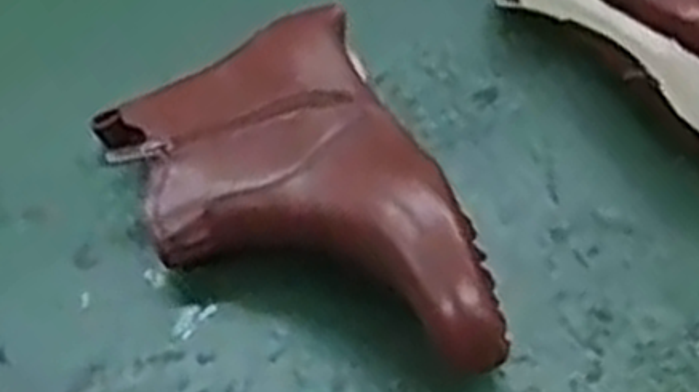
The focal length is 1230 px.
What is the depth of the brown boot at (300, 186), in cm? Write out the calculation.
Endpoints: (288, 13), (479, 372)
True span ≈ 19.4 cm
Span in pixels = sqrt((479 - 288)^2 + (372 - 13)^2) = 407 px
Depth = focal length * true span / span in pixels = 1230 * 19.4 / 407 = 58.6 cm
